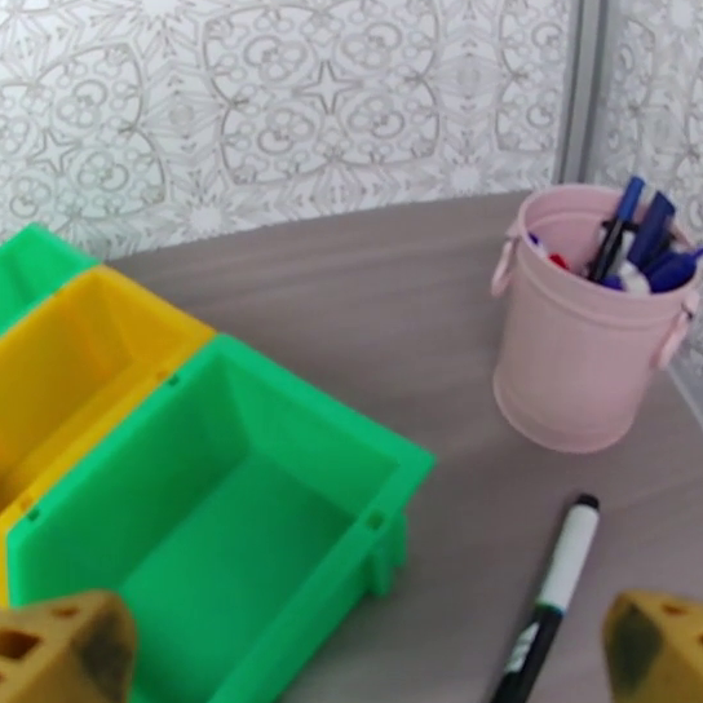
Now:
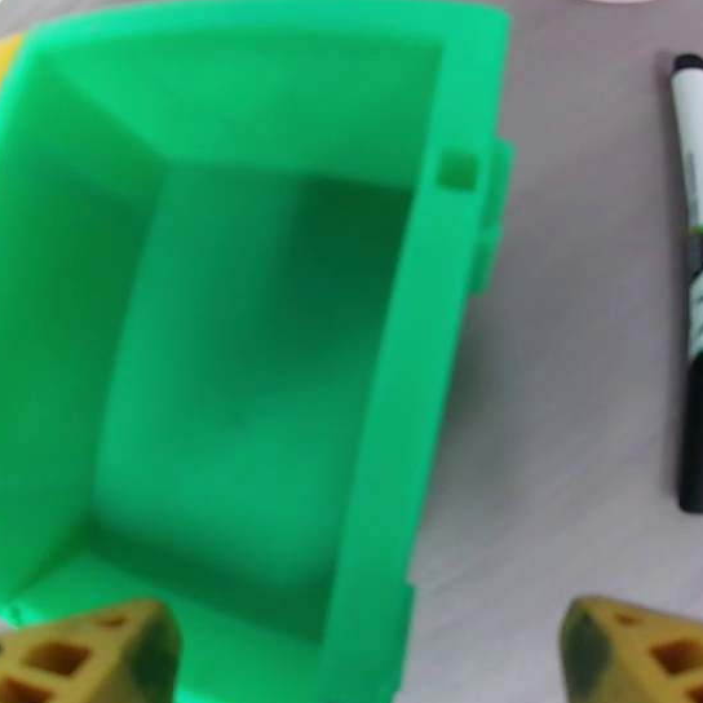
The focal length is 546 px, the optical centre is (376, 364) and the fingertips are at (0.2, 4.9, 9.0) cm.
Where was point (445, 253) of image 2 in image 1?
[350, 550]
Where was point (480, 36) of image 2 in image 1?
[413, 468]
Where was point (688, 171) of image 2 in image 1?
[549, 568]
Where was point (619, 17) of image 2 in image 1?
[561, 461]
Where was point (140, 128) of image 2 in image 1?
[248, 424]
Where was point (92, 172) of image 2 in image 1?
[213, 433]
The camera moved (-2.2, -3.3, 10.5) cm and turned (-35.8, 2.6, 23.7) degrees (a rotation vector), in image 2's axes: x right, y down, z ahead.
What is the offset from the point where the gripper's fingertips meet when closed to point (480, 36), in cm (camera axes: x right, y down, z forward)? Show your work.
Same point in image 1: (413, 468)
Lens distortion: too large to triangulate
Depth by eye ≈ 7.7 cm
Right of the camera ≈ 1.7 cm
Down from the camera ≈ -5.5 cm
From the fingertips = (right, down, depth) − fingertips = (1.7, -5.5, 7.7) − (0.2, 4.9, 9.0) = (1.5, -10.4, -1.3) cm
Between the fingers? no
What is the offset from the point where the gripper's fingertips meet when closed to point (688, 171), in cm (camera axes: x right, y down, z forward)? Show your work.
Same point in image 1: (549, 568)
Lens distortion: too large to triangulate
Depth by eye ≈ 13.3 cm
Right of the camera ≈ 9.3 cm
Down from the camera ≈ -5.8 cm
From the fingertips = (right, down, depth) − fingertips = (9.3, -5.8, 13.3) − (0.2, 4.9, 9.0) = (9.1, -10.7, 4.3) cm
Between the fingers? no
